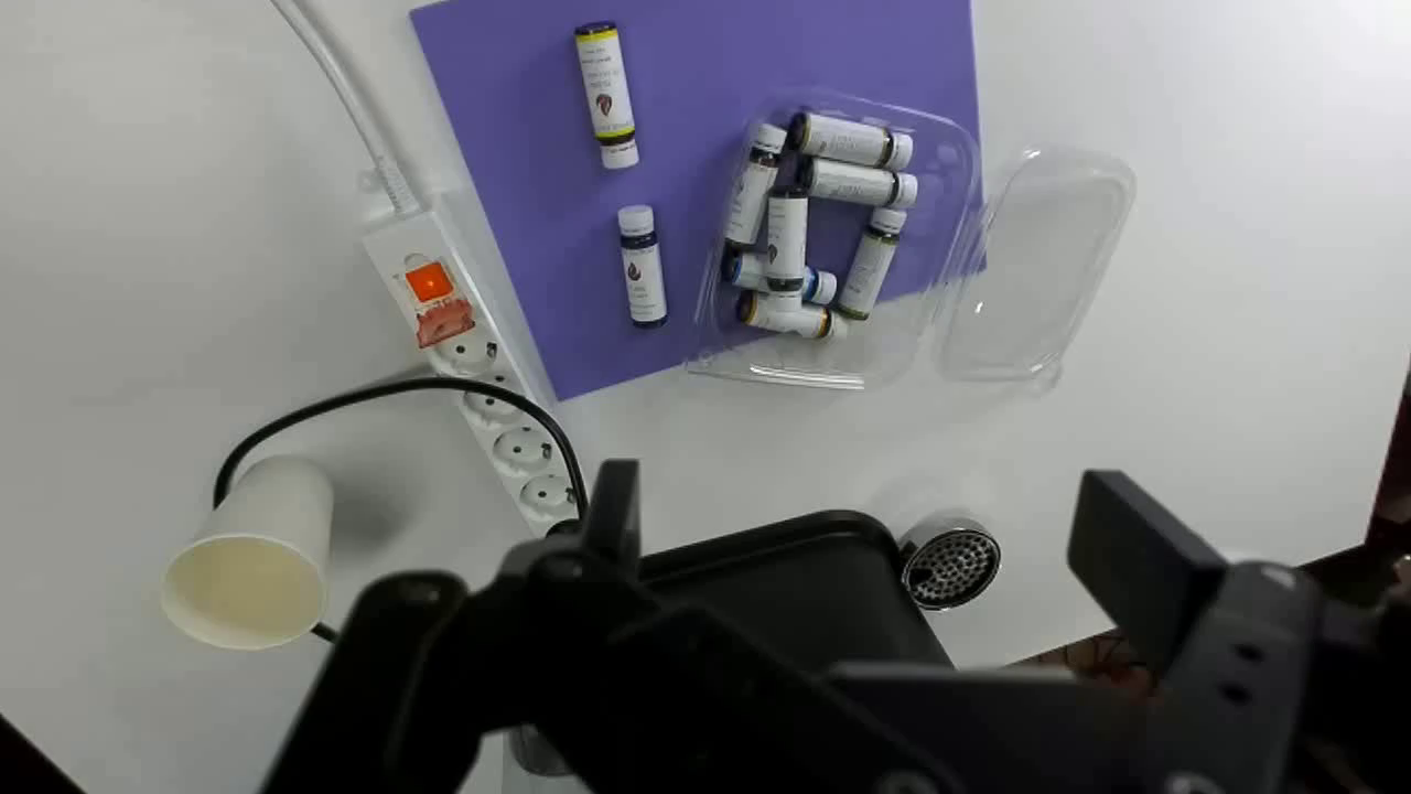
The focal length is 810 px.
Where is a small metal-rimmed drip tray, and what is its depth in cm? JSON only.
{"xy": [950, 564], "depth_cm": 72.5}
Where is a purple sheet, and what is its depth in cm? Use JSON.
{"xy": [529, 142], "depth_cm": 48.8}
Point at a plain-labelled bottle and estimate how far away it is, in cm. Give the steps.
Pixel: (644, 266)
Edges: (634, 205), (650, 326)
Size in pixels = sqrt((650 - 634)^2 + (326 - 205)^2) = 122 px
Physical size: about 8.0 cm
Depth = focal length * physical size / size in pixels = 810 * 8.0 / 122 = 53.1 cm
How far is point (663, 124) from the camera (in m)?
0.499
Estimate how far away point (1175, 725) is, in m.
0.078
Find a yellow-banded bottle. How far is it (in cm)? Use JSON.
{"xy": [607, 94], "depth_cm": 46.6}
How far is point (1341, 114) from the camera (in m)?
0.603
